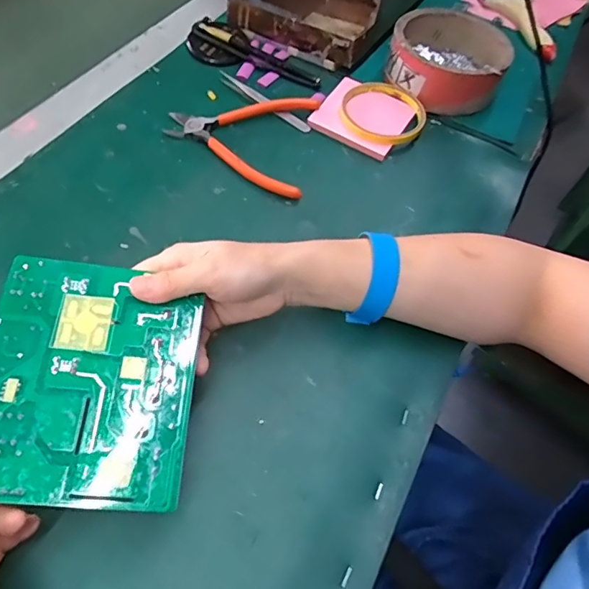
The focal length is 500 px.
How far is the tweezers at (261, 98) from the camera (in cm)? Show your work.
Opposite edges: (221, 78), (310, 129)
Physical size across the view ≈ 10.6 cm
Size in the image = √((310 - 221)² + (129 - 78)²) = 103 px
Depth = focal length × physical size / size in the image = 500 × 10.6 / 103 = 51.5 cm
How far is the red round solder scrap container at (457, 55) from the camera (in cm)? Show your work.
Opposite edges: (387, 59), (513, 59)
Physical size across the view ≈ 13.6 cm
Size in the image = 513 - 387 = 126 px
Depth = focal length × physical size / size in the image = 500 × 13.6 / 126 = 54.0 cm
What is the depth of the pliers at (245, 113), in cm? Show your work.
Opposite edges: (163, 131), (322, 97)
Physical size across the view ≈ 15.4 cm
Size in the image = √((322 - 163)² + (131 - 97)²) = 163 px
Depth = focal length × physical size / size in the image = 500 × 15.4 / 163 = 47.2 cm
